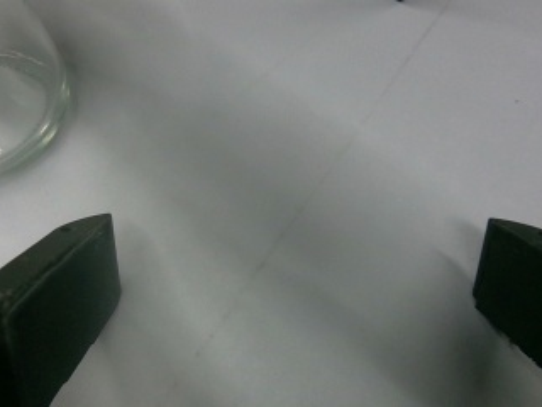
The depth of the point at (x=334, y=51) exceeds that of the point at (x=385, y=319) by 3.9cm.
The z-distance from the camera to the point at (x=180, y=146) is 11.5cm.
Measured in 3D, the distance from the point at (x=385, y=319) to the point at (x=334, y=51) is 9.4cm.
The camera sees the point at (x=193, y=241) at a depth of 10.2cm.
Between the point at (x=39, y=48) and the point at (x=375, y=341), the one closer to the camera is the point at (x=375, y=341).
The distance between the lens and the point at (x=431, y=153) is 11.7cm.
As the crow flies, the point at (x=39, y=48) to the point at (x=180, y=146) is 6.9cm.
